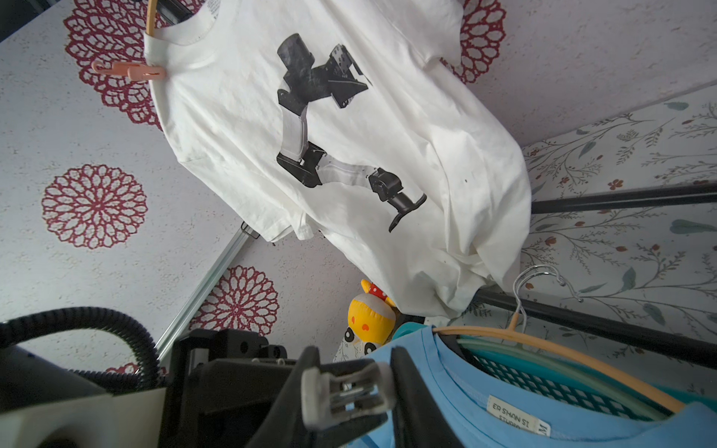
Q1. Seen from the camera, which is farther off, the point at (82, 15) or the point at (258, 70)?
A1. the point at (82, 15)

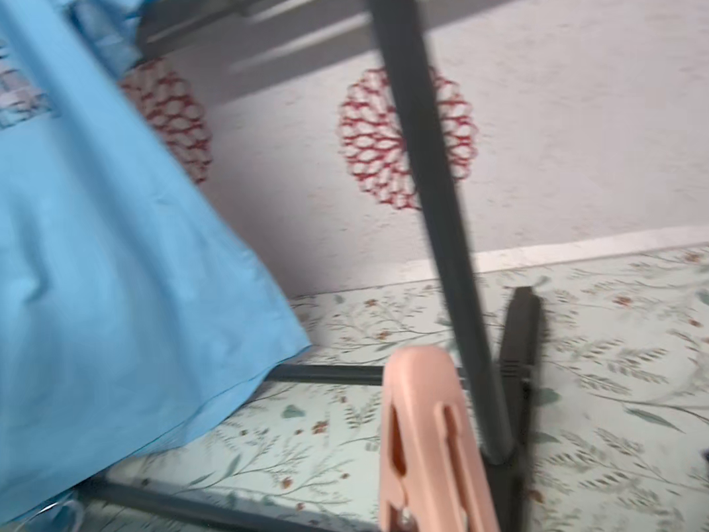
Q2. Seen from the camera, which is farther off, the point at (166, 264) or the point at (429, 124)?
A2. the point at (166, 264)

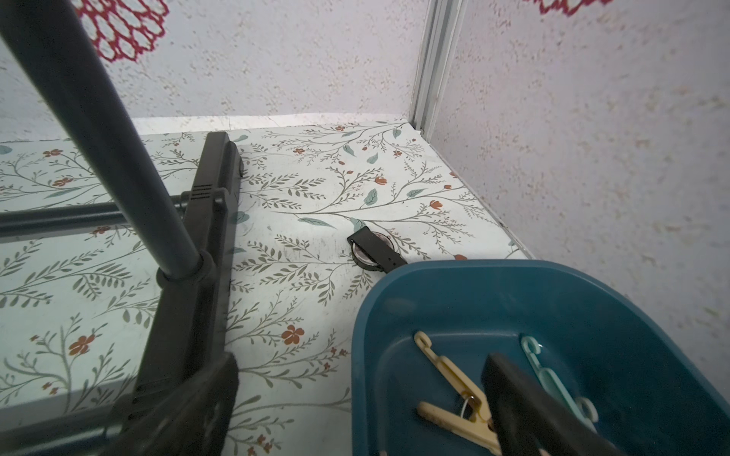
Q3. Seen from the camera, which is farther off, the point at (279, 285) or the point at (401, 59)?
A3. the point at (401, 59)

